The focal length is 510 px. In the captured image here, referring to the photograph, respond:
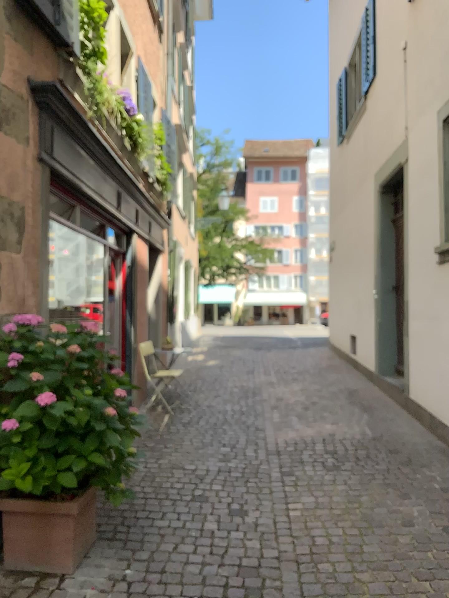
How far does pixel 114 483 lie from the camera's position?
2.70m

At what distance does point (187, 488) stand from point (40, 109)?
276cm

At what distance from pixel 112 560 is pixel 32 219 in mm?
1961

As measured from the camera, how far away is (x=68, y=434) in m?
2.57

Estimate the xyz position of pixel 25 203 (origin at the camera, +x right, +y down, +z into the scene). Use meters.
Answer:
(-1.16, -0.54, 2.93)

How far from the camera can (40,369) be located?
8.52 feet

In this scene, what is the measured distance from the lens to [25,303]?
2941mm

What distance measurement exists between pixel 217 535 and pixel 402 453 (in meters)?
2.10

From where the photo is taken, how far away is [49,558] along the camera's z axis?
2.61 meters

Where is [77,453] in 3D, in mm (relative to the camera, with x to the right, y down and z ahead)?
(-746, 785, 2549)

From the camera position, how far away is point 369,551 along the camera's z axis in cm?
285

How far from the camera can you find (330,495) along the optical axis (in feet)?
11.8

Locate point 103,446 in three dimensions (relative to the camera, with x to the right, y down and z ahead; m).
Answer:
(-0.65, 0.79, 2.68)

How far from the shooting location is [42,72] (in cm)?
331

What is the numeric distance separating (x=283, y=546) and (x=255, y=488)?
0.83 m

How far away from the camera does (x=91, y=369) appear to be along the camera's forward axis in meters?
3.07

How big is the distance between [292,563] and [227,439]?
7.18ft
